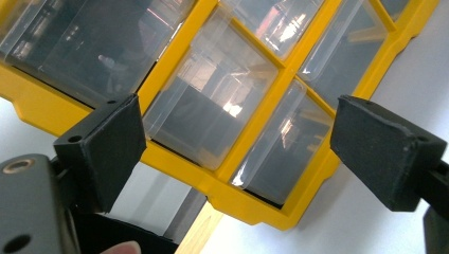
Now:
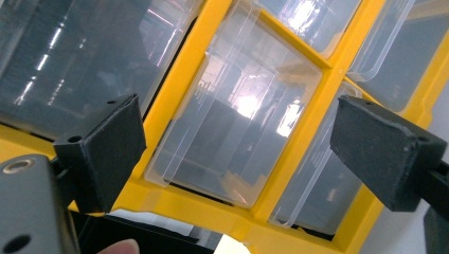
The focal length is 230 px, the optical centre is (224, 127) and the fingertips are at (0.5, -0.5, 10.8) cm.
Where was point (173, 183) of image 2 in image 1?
[154, 140]
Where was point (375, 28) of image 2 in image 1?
[320, 41]
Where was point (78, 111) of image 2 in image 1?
[82, 82]
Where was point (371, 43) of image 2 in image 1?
[316, 52]
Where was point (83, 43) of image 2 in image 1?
[88, 32]
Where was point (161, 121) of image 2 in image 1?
[151, 92]
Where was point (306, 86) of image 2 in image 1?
[266, 80]
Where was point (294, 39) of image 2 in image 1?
[259, 44]
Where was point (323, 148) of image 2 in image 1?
[274, 129]
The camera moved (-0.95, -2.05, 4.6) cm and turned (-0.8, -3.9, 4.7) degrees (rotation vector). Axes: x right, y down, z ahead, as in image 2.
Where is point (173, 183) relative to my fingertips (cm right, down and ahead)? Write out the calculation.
In image 1: (154, 140)
Lens distortion: small
With the camera's turn undone = (154, 140) rotated by (0.8, 3.9, -4.7) degrees = (172, 142)
Shift in y = 142 − 183 = -41 px
Pixels from centre = 142 − 127 = 15 px
Depth = (focal length × move down − pixels from centre × move ahead) / shift = (230 × (-2.05) − 15 × 4.6) / (-41) = (-471.5 − 69) / (-41) = -540.5 / (-41) = 13.2 cm
Right of the camera = (x − centre x) × depth / focal length = (173 − 224) × 13.2 / 230 = -2.9 cm
Down from the camera = (y − centre y) × depth / focal length = (183 − 127) × 13.2 / 230 = 3.2 cm
Offset = (right, down, depth) − fingertips = (-2.9, 3.2, 13.2) − (0.5, -0.5, 10.8) = (-3.4, 3.7, 2.4) cm
Between the fingers? no
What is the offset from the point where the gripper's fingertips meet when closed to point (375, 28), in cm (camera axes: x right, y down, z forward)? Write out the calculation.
In image 1: (320, 41)
Lens distortion: small
With the camera's turn undone = (320, 41) rotated by (0.8, 3.9, -4.7) degrees = (332, 26)
Shift in x = 332 − 375 = -43 px
Pixels from centre = 332 − 224 = 108 px
Depth = (focal length × move right − pixels from centre × move ahead) / shift = (230 × (-0.95) − 108 × 4.6) / (-43) = (-218.5 − 496.8) / (-43) = -715.3 / (-43) = 16.6 cm
Right of the camera = (x − centre x) × depth / focal length = (375 − 224) × 16.6 / 230 = 10.9 cm
Down from the camera = (y − centre y) × depth / focal length = (28 − 127) × 16.6 / 230 = -7.1 cm
Offset = (right, down, depth) − fingertips = (10.9, -7.1, 16.6) − (0.5, -0.5, 10.8) = (10.4, -6.6, 5.8) cm
Between the fingers? no
